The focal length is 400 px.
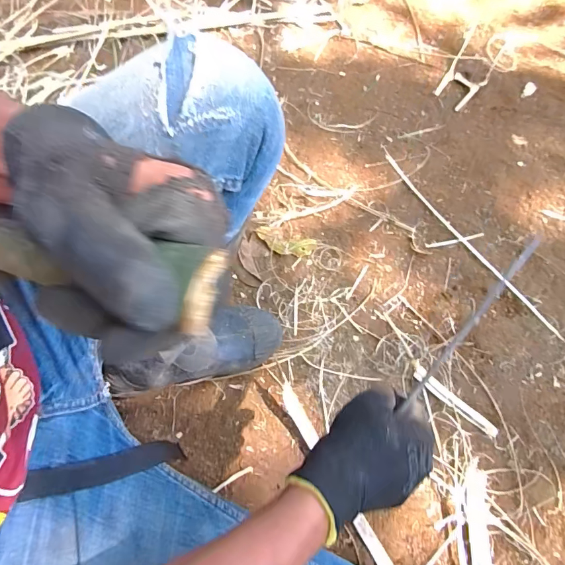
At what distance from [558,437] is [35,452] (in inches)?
26.50

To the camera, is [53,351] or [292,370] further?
[292,370]

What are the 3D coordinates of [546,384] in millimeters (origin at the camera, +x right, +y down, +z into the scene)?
(406, 157, 608)

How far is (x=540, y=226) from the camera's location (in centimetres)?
70.6

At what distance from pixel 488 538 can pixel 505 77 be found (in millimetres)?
844

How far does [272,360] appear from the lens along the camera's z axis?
617 millimetres

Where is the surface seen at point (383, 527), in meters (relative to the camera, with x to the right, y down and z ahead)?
(0.139, 0.337, 0.545)

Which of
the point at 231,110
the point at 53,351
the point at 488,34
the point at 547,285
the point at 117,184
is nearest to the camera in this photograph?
the point at 117,184

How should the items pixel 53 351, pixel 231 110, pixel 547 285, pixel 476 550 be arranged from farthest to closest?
1. pixel 547 285
2. pixel 476 550
3. pixel 53 351
4. pixel 231 110

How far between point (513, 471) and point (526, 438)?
5.3cm

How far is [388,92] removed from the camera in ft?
2.600

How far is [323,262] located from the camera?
2.221ft

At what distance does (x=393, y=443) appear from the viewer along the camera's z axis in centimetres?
31.7

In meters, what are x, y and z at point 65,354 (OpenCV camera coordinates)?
(-0.188, 0.062, 0.342)

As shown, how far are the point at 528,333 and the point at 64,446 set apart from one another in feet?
2.142

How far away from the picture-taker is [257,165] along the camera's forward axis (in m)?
0.306

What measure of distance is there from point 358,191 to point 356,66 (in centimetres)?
29.9

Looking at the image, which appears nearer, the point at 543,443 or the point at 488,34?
the point at 543,443

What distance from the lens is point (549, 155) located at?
76.0cm

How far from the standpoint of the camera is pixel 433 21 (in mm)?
879

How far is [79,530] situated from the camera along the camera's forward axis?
13.13 inches

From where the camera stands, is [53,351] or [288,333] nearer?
[53,351]

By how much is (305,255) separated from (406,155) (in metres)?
0.284
